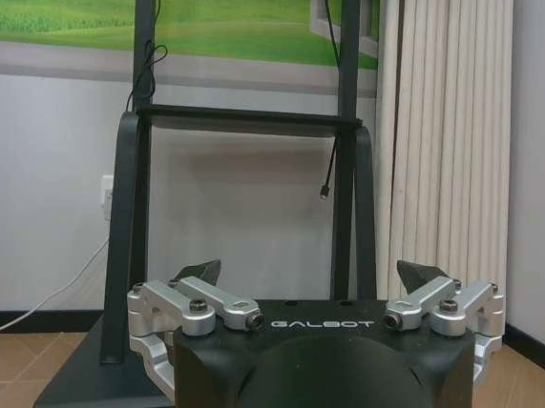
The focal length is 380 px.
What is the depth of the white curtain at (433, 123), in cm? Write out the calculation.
Physical size ≈ 37.2 cm
Endpoints: (377, 122), (509, 125)
Size in pixels = √((509 − 377)² + (125 − 122)²) = 132 px
Distance from the camera = focal length × physical size / size in pixels = 380 × 37.2 / 132 = 107.1 cm
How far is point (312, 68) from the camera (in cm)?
109.8
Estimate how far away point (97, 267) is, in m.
1.04
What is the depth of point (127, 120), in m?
0.80
